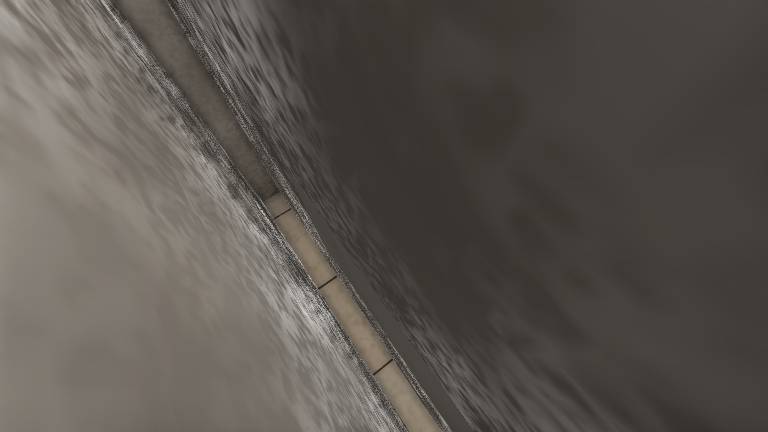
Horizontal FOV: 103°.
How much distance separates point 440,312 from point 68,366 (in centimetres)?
23.2

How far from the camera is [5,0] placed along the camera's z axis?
235 millimetres

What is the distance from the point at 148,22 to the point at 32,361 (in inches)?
59.61

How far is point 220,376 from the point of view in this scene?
0.190m

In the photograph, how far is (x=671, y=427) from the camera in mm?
101

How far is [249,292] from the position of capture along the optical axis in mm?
375

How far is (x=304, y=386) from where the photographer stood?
0.348 meters

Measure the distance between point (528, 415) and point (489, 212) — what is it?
0.189 m

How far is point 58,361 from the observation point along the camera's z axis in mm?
101

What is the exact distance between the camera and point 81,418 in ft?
0.316

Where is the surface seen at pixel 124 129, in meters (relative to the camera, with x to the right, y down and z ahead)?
(-0.262, -0.087, 0.312)

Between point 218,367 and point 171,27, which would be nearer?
point 218,367

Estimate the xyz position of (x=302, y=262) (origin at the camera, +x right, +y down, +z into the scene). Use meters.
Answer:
(-0.574, 0.327, 2.174)

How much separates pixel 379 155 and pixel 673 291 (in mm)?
144

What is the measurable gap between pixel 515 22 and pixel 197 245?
323 mm

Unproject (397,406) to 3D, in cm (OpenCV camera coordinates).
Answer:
(7.9, 111.7, 181.0)

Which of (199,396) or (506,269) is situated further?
(199,396)

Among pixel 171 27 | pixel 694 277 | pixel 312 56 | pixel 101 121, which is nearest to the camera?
pixel 694 277

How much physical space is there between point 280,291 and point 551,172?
585 mm

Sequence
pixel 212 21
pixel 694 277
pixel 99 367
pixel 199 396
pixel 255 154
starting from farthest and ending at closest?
pixel 255 154, pixel 212 21, pixel 199 396, pixel 99 367, pixel 694 277

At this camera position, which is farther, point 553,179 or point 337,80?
point 337,80

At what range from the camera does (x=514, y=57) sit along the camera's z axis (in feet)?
0.245

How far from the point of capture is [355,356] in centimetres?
143.4
